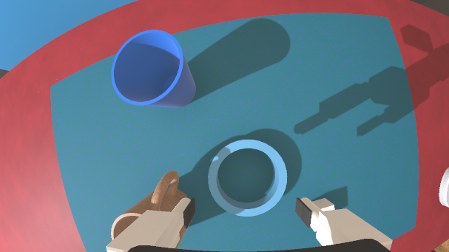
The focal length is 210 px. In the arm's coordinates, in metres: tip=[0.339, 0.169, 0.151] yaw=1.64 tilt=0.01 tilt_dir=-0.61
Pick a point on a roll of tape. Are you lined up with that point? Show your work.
Roll of tape: pixel (253, 205)
Where the gripper would land: (242, 177)
Offset right in the image ≈ 0.015 m
Offset up in the image ≈ -0.035 m
Image right, in the arm's axes = (cos(yaw), sin(yaw)) = (cos(1.64), sin(1.64)) = (-0.069, 0.998)
Image up, in the arm's axes = (-sin(yaw), cos(yaw)) = (-0.998, -0.069)
Move = offset right · image right + offset up · image up = 0.015 · (-0.069, 0.998) + (-0.035) · (-0.998, -0.069) = (0.034, 0.017) m
New position = tip + move = (0.339, 0.169) + (0.034, 0.017) = (0.373, 0.186) m
Length of the move = √(0.034² + 0.017²) = 0.038 m
Lined up (within 0.02 m)? 0.038 ≥ 0.02, so no
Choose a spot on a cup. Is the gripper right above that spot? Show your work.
Cup: pixel (152, 72)
Where the gripper would land: (242, 177)
Offset right in the image ≈ -0.106 m
Offset up in the image ≈ 0.131 m
Image right, in the arm's axes = (cos(yaw), sin(yaw)) = (cos(1.64), sin(1.64)) = (-0.069, 0.998)
Image up, in the arm's axes = (-sin(yaw), cos(yaw)) = (-0.998, -0.069)
Move = offset right · image right + offset up · image up = -0.106 · (-0.069, 0.998) + 0.131 · (-0.998, -0.069) = (-0.123, -0.115) m
New position = tip + move = (0.339, 0.169) + (-0.123, -0.115) = (0.216, 0.054) m
Length of the move = √((-0.123)² + (-0.115)²) = 0.168 m
Lined up (within 0.02 m)? 0.168 ≥ 0.02, so no
